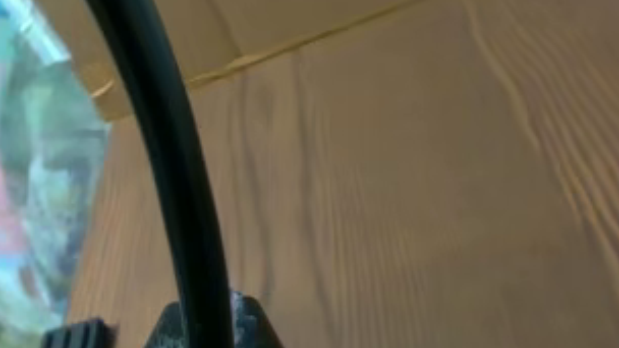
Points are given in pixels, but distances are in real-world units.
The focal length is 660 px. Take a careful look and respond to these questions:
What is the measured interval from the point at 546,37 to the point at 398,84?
0.141 meters

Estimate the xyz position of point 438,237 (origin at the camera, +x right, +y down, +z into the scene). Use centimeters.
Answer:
(9.6, 4.7, 53.3)

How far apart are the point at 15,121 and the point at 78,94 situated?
0.107 metres

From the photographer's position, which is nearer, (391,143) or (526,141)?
(526,141)

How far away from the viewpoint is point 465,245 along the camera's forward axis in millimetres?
520

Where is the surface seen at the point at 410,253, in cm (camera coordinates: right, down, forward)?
(7.5, 6.0, 53.3)

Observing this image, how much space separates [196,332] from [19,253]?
1066 millimetres

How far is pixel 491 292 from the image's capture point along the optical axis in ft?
1.592

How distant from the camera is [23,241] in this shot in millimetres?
1017

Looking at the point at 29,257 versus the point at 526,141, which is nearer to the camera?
the point at 526,141

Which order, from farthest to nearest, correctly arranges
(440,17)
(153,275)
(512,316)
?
(440,17)
(153,275)
(512,316)

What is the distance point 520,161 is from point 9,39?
2.044 feet

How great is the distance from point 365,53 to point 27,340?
839 millimetres

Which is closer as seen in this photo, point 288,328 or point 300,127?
point 288,328

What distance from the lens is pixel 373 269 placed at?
53.4 cm

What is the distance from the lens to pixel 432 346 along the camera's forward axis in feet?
1.545

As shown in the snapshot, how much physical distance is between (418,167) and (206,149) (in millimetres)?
251

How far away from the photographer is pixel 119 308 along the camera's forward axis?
603 mm

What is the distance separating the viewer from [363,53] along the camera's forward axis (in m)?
0.751

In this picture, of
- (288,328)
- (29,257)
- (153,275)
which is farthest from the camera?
(29,257)

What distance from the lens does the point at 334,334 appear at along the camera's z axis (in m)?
0.503

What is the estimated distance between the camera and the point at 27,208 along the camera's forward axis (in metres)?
0.976

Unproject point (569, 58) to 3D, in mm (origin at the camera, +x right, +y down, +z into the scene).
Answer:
(226, -104, 626)
